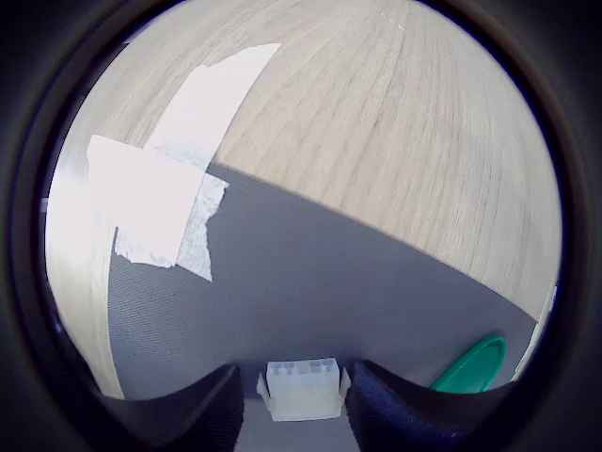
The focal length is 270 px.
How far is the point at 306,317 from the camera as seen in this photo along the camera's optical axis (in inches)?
3.16

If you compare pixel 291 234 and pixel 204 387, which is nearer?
pixel 204 387

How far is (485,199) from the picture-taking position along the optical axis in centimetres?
8.6

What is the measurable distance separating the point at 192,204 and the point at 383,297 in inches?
2.67

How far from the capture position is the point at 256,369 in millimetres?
79

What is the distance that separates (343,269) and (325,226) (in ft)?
0.047

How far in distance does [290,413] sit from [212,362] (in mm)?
34

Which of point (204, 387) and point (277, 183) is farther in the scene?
point (277, 183)

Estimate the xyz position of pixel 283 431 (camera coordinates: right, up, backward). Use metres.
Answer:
(-0.009, -0.090, -0.081)

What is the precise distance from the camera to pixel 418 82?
3.22 inches

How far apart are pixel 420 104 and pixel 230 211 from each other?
8.2cm

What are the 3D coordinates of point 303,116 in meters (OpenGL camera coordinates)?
(0.000, 0.038, -0.078)

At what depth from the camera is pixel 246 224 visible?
78 mm

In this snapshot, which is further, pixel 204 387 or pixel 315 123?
pixel 315 123

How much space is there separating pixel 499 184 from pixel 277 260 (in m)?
0.110

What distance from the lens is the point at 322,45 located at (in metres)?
0.078

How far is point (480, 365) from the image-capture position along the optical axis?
0.088 metres

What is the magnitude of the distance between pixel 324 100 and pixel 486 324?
4.97 inches

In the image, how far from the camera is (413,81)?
8.1cm

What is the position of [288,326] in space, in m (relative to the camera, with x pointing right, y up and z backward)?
(-0.005, -0.029, -0.080)

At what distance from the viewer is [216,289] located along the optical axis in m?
0.078
